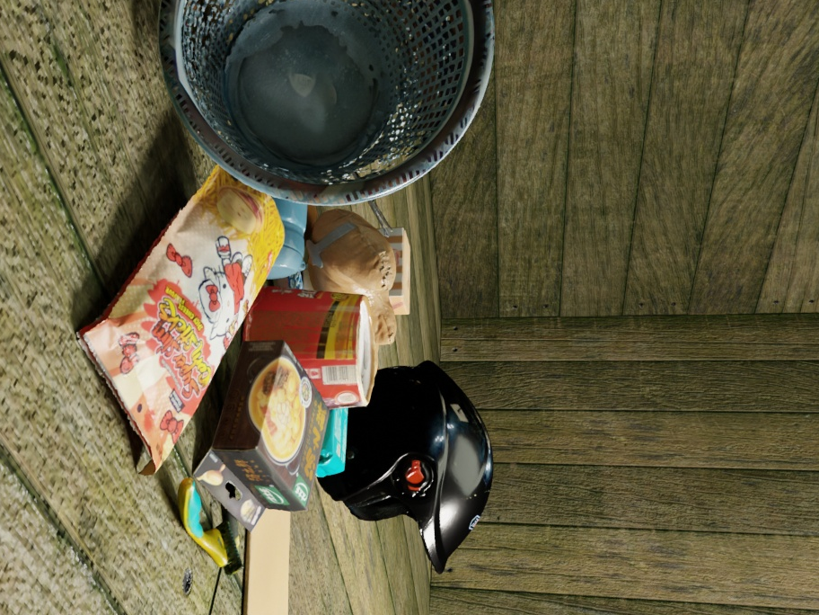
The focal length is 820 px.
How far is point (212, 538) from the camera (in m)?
0.598
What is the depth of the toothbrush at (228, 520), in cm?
69.5
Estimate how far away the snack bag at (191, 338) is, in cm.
56.4
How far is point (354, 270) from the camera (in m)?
0.903
